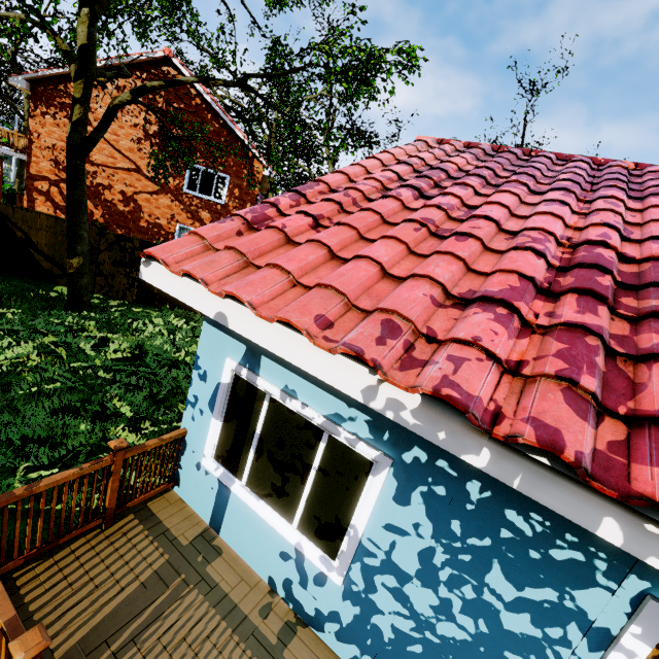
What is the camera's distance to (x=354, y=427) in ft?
9.36

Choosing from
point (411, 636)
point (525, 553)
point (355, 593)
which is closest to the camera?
point (525, 553)

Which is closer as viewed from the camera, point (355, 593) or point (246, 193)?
point (355, 593)

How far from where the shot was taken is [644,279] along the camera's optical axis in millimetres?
2678

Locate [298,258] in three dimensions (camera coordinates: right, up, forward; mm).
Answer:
(-275, 617, 2881)

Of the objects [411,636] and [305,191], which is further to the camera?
[305,191]

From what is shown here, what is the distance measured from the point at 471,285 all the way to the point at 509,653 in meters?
2.69

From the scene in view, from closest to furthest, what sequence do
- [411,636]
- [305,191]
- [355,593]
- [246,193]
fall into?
[411,636] < [355,593] < [305,191] < [246,193]

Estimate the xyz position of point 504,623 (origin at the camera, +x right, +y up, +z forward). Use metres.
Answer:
(1.24, -2.09, 2.34)

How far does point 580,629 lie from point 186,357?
9.17 metres

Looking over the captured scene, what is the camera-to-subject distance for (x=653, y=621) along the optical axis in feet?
6.22

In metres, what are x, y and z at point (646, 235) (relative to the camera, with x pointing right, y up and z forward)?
(3.14, 0.93, 3.26)

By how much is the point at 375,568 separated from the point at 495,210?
12.4ft

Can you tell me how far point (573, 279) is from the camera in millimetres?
2635

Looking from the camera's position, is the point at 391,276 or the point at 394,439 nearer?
the point at 394,439

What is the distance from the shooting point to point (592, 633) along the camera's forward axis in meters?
2.08

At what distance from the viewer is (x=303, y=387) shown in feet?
10.2

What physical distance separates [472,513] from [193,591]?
2825 mm

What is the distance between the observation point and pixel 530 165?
4.93m

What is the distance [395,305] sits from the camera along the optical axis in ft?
7.64

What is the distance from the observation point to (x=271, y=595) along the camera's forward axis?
11.3 ft

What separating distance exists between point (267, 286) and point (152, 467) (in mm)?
2793

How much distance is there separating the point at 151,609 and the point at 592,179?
24.5ft
